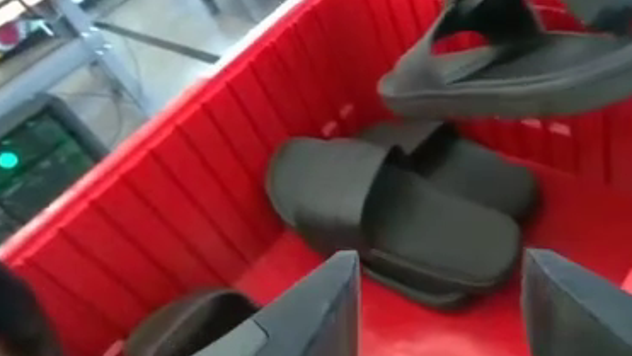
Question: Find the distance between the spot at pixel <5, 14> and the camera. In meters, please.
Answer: 2.617 meters from the camera.

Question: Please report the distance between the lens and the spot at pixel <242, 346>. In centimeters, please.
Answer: The camera is 6.9 centimeters from the spot at pixel <242, 346>.

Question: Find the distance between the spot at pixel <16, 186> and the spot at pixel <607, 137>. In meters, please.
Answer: Around 2.670 meters.

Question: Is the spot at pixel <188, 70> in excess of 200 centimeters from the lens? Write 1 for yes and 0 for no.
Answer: 1

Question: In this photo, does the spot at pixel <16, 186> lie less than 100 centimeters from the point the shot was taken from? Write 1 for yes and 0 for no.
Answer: 0

